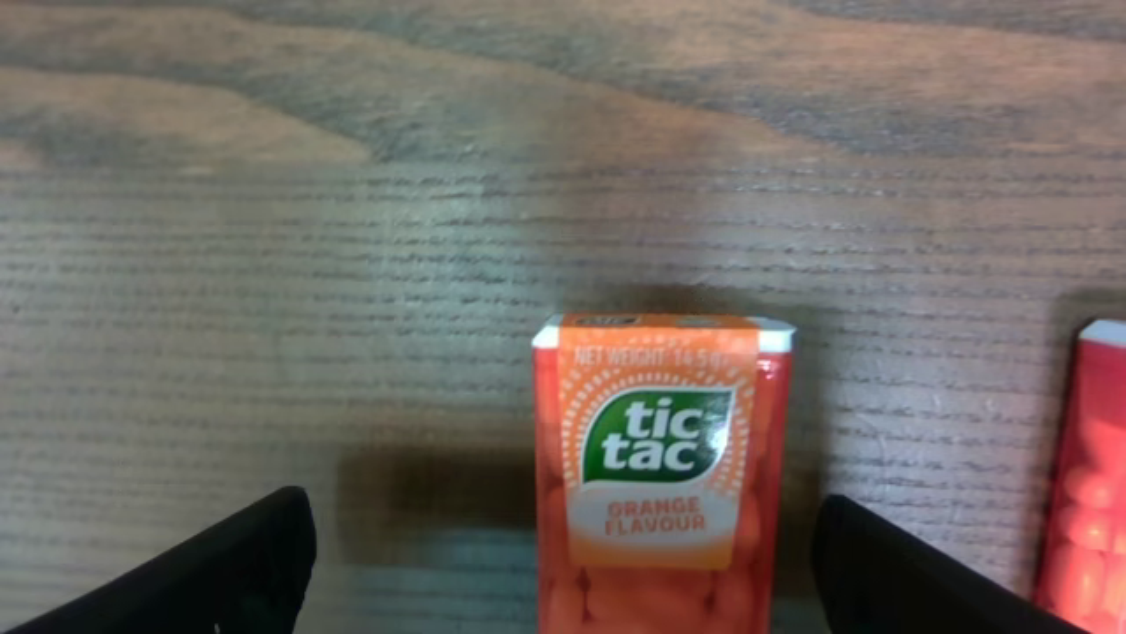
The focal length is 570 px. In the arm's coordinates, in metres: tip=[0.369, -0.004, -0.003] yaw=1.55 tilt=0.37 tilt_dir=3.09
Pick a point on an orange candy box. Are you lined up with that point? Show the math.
Orange candy box: at (660, 465)
Going straight down, the gripper lands at: (552, 529)
Offset right in the picture: about 0.016 m
Offset up in the picture: about 0.017 m
Picture right, in the arm's axes = (cos(yaw), sin(yaw)) = (cos(1.55), sin(1.55)) = (0.021, 1.000)
Picture up, in the arm's axes = (-sin(yaw), cos(yaw)) = (-1.000, 0.021)
Move = offset right * picture right + offset up * picture up = 0.016 * (0.021, 1.000) + 0.017 * (-1.000, 0.021) = (-0.017, 0.016) m
Target = tip + move = (0.369, -0.004) + (-0.017, 0.016) = (0.352, 0.012) m
Distance to move = sqrt((-0.017)^2 + 0.016^2) = 0.023 m
Lined up (within 0.02 m)? 0.023 >= 0.02, so no
